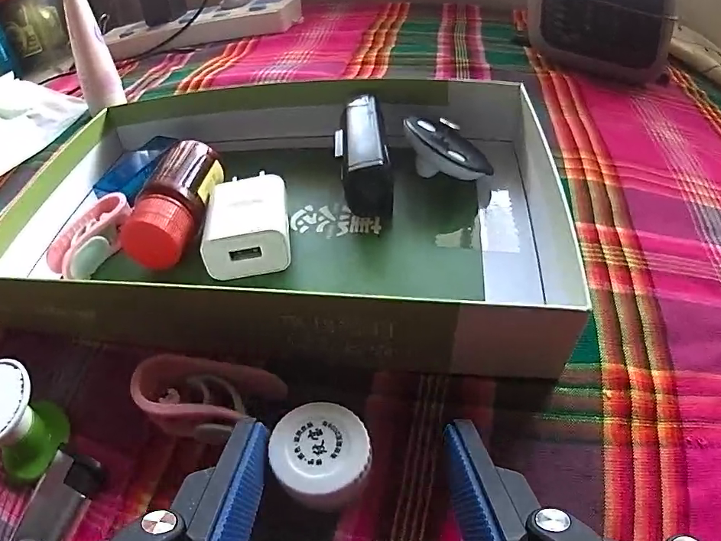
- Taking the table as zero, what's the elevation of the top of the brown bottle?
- roughly 32 mm
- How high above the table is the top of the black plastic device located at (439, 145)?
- roughly 27 mm
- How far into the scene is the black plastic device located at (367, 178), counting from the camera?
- roughly 181 mm
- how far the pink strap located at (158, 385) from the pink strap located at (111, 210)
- roughly 112 mm
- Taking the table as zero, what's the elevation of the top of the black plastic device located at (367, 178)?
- roughly 31 mm
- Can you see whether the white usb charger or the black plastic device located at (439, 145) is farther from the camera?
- the black plastic device
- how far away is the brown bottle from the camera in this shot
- roughly 172 mm
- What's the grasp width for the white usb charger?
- roughly 32 mm
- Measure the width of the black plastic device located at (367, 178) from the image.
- roughly 19 mm
